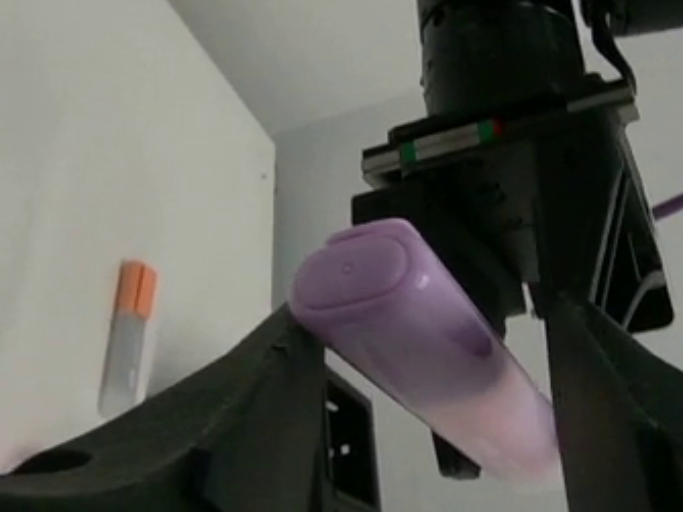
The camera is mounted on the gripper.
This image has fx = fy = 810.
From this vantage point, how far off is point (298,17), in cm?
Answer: I'd estimate 91.7 centimetres.
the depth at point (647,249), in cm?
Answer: I'd estimate 24.6 centimetres.
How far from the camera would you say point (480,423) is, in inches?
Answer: The camera is 5.9 inches from point (480,423).
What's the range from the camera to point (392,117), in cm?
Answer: About 100.8 centimetres.
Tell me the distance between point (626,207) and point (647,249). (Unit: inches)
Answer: Looks like 1.0 inches.
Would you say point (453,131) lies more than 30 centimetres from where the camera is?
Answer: No.
